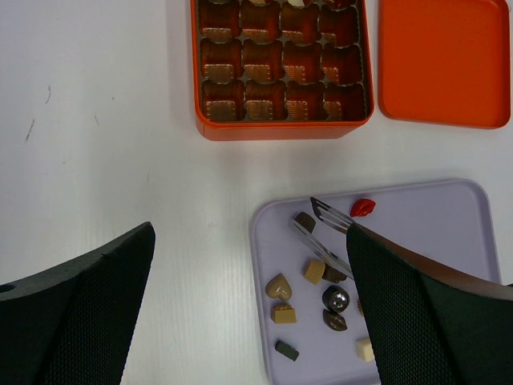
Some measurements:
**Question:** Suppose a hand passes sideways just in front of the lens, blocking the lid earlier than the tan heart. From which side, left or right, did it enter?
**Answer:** Right

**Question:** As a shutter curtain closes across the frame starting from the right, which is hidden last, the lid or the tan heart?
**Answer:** The tan heart

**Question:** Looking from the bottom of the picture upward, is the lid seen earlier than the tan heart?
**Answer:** No

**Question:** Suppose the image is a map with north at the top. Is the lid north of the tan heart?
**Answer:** Yes

